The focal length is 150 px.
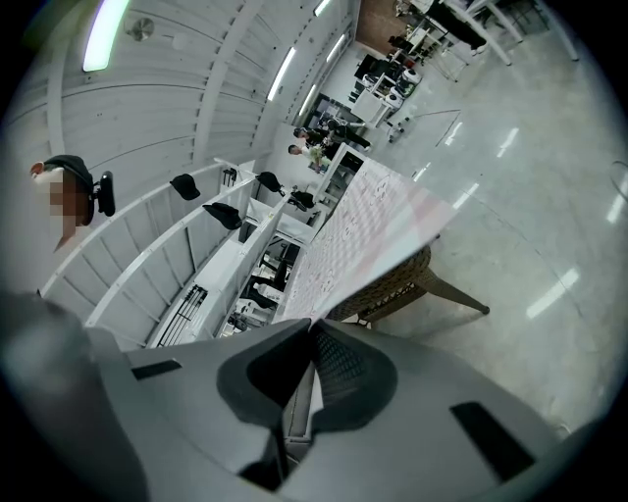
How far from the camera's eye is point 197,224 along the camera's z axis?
807mm

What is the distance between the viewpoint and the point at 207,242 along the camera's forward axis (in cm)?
100.8

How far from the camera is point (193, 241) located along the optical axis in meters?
0.86

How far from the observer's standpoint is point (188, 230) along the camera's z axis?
2.477 feet

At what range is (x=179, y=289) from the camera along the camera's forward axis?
915 mm

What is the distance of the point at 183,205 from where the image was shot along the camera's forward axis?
1010 mm
